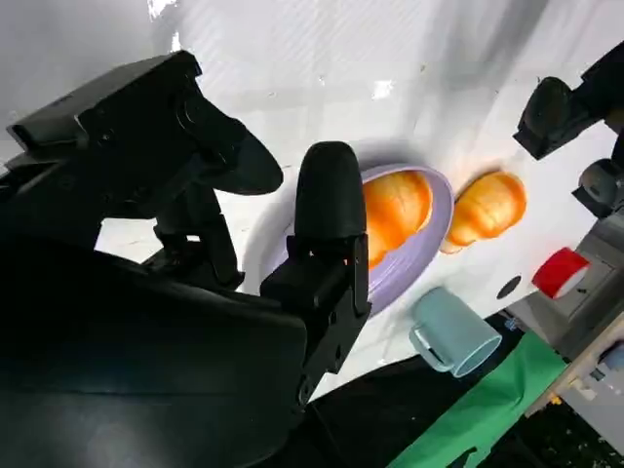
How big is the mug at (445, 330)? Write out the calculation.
Real span ~ 11.7 cm
Endpoints: (417, 302), (480, 364)
Span in pixels = sqrt((480 - 417)**2 + (364 - 302)**2) = 88 px
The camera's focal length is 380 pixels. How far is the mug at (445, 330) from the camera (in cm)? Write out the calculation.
Distance from the camera = focal length * real span / span in pixels = 380 * 11.7 / 88 = 50.5 cm
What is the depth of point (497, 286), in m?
0.645
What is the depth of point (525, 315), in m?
2.238
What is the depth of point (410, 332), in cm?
51.8
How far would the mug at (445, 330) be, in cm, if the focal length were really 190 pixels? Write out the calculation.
Distance from the camera = focal length * real span / span in pixels = 190 * 11.7 / 88 = 25.3 cm
